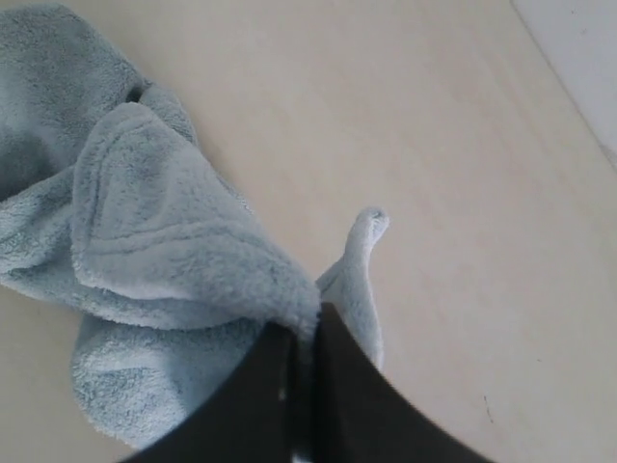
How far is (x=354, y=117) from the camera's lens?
39.9 cm

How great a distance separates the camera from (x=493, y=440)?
0.383 metres

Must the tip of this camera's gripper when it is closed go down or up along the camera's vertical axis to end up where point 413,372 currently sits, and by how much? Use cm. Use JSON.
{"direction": "down", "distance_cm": 9.5}

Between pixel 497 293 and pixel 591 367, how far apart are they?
106 millimetres

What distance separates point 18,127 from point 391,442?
1.053 ft

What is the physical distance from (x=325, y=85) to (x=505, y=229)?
0.653ft

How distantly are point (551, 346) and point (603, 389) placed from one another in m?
0.060

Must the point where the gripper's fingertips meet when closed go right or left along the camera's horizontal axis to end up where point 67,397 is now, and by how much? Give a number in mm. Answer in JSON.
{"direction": "left", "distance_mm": 160}

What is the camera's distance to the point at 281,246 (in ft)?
1.211

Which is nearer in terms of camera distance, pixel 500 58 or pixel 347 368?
pixel 347 368

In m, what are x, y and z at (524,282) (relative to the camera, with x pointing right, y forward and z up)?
(0.188, 0.411, -0.060)

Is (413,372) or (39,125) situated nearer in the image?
(39,125)

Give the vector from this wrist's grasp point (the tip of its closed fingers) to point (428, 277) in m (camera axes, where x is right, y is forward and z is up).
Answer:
(0.101, 0.272, -0.022)

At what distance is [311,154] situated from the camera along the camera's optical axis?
38.6 centimetres

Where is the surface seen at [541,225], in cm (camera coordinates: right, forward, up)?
(20.8, 42.3, -1.2)

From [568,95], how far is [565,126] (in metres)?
0.031

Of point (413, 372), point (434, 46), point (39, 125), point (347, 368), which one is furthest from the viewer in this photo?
point (434, 46)

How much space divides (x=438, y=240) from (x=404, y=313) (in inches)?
2.68

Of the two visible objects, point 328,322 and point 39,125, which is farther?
point 39,125

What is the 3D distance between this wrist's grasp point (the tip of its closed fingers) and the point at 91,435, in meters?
0.274

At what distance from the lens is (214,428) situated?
0.218ft

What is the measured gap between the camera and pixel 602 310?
0.424 meters

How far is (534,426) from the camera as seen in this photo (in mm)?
393

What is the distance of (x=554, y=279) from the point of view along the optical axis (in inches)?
16.45

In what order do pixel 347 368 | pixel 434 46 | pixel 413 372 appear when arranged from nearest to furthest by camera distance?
pixel 347 368 → pixel 413 372 → pixel 434 46

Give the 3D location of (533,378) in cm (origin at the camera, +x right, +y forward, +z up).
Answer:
(18.9, 39.9, -13.8)

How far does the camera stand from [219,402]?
74 millimetres
